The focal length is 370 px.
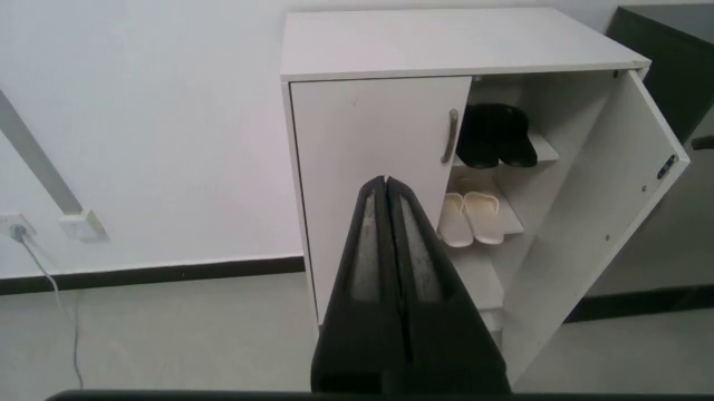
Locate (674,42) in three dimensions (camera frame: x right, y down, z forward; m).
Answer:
(0.536, -0.272, 0.617)

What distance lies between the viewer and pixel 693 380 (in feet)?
3.259

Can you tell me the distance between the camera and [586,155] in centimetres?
61.9

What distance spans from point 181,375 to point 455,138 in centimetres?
90.2

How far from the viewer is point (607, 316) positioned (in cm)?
109.2

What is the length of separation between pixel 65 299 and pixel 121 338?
0.779ft

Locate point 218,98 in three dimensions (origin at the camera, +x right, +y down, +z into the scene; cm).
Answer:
(-28.6, -21.8, 75.4)

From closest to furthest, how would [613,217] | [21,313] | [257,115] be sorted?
[613,217]
[257,115]
[21,313]

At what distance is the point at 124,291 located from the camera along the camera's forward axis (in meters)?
1.090

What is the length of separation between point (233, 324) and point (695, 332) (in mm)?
1346

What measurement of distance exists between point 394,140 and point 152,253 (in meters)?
0.849

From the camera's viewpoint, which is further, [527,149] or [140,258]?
[140,258]

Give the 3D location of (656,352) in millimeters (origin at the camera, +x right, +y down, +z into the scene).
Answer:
(850, 422, 1032)

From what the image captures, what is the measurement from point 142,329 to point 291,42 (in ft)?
3.022

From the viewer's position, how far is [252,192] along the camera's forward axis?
929 mm

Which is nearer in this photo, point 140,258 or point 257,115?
point 257,115

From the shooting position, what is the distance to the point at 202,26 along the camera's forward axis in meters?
0.660

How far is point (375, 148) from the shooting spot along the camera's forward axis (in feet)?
1.778

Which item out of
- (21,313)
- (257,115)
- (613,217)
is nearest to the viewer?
(613,217)

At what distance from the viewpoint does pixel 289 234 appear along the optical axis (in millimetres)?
1054

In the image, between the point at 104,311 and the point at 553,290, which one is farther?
the point at 104,311

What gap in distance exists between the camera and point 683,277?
0.997 metres

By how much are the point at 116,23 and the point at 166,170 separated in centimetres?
32.4
